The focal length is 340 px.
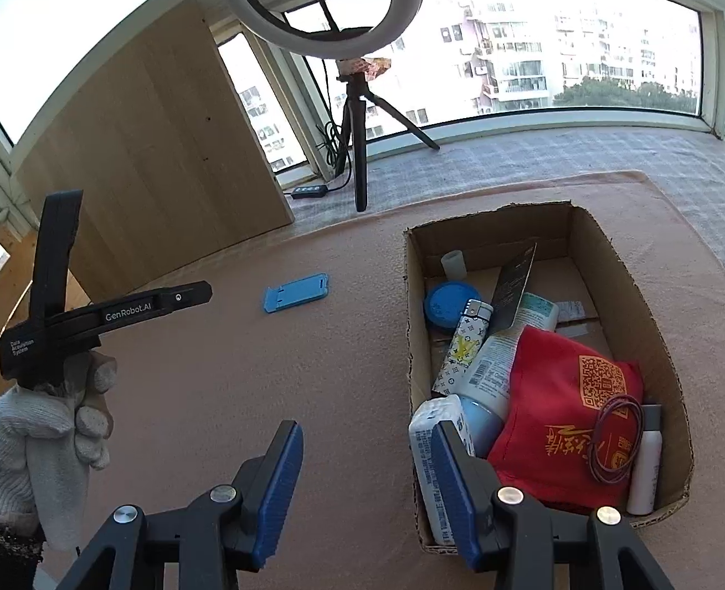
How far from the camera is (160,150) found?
0.433 m

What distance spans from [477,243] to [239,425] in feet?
0.931

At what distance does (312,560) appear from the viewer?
0.632 feet

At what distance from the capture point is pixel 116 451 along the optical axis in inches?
12.89

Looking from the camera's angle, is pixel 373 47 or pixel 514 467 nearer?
pixel 514 467

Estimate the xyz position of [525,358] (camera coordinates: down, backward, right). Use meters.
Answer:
(0.038, -0.199, 0.105)

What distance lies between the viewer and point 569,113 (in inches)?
19.33

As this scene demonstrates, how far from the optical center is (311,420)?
0.277 metres

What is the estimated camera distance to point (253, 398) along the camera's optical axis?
312 mm

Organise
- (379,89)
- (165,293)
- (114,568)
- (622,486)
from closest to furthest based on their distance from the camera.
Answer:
1. (114,568)
2. (622,486)
3. (165,293)
4. (379,89)

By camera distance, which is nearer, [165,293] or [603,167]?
[165,293]

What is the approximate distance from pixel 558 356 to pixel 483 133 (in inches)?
18.78

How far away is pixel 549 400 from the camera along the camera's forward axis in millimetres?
165

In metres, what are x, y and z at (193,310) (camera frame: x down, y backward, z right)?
(0.016, -0.453, -0.246)

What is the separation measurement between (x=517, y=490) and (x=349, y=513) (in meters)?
0.186

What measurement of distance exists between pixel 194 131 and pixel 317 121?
0.194 meters

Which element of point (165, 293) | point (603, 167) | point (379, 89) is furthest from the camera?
point (379, 89)

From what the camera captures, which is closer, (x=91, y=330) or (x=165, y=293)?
(x=91, y=330)

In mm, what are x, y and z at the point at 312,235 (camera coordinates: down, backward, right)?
(-82, -460, -68)

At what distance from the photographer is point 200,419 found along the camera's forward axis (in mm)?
316

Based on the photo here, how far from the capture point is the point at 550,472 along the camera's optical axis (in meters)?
0.143

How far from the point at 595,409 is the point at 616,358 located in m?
0.095

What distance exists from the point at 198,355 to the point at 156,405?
0.282 ft
